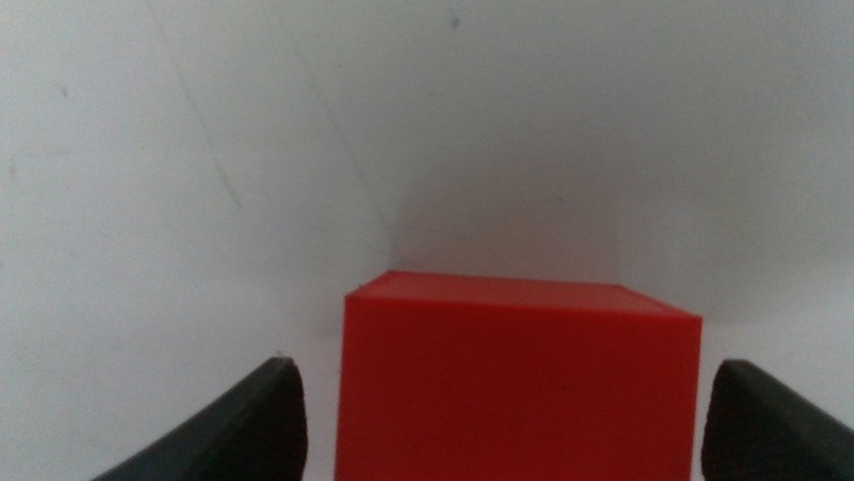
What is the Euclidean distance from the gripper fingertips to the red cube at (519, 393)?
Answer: 22 mm
